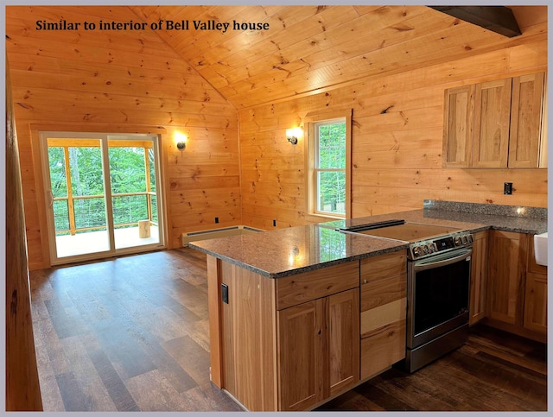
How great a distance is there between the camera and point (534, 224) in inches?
120

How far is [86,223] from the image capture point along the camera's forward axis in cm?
579

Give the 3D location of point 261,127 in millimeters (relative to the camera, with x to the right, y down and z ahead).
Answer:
(-252, -1352, 6488)

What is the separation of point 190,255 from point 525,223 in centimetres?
434

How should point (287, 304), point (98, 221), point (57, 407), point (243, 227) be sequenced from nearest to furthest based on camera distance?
point (287, 304) < point (57, 407) < point (98, 221) < point (243, 227)

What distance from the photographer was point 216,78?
20.4 feet

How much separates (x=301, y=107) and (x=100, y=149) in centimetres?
302

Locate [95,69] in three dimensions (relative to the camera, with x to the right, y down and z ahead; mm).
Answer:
(-2565, -1971, 5523)

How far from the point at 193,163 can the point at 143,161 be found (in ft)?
2.67

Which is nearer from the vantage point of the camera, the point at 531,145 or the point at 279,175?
the point at 531,145

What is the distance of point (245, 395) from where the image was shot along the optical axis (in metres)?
2.18

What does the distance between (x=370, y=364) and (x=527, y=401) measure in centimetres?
90

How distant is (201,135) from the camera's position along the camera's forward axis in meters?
6.59

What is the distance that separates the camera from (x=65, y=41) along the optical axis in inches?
209

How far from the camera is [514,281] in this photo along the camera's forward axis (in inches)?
116

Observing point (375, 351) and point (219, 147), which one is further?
point (219, 147)

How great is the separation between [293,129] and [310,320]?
418cm

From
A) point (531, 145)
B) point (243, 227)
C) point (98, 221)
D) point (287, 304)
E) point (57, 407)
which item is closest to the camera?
point (287, 304)

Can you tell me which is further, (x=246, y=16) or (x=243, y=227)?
(x=243, y=227)

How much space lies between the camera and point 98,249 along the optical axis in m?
5.88

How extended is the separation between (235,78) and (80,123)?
231 centimetres

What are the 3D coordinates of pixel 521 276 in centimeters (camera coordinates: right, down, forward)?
(182, 51, 290)

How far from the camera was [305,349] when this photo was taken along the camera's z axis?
2.01 meters
